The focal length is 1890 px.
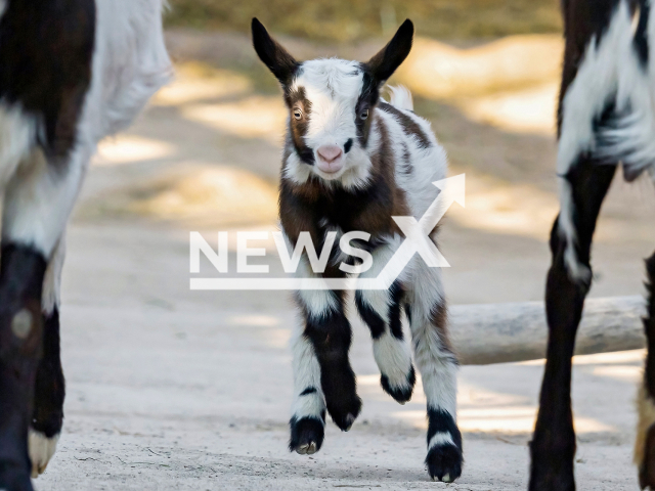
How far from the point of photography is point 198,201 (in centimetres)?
2283

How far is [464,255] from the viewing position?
20422mm

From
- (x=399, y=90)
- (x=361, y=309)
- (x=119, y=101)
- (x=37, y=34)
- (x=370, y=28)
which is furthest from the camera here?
(x=370, y=28)

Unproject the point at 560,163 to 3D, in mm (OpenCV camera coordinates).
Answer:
(701, -248, 5684)

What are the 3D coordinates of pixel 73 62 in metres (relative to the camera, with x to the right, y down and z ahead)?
(-0.66, -0.47, 4.87)

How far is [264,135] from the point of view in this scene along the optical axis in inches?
1025

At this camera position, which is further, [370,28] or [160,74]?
[370,28]

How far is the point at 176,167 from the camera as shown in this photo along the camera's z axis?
23562 mm

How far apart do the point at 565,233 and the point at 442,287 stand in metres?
2.90

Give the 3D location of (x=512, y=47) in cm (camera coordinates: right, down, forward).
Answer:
(283, -304, 2897)

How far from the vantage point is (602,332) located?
10.0 meters

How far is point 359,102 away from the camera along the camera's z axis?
8.01 meters

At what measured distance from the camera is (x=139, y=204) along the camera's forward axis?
22484 mm

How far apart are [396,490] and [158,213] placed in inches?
629

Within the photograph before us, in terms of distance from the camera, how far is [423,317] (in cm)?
848

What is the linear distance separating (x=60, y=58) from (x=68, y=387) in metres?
6.17

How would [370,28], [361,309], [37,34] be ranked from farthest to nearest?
1. [370,28]
2. [361,309]
3. [37,34]

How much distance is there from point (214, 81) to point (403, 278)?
20.1 meters

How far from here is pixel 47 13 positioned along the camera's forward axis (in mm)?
4770

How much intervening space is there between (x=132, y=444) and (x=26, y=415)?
298 centimetres

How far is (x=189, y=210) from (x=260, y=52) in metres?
14.2

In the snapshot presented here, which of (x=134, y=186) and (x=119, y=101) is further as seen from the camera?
(x=134, y=186)

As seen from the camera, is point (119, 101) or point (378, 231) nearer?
point (119, 101)
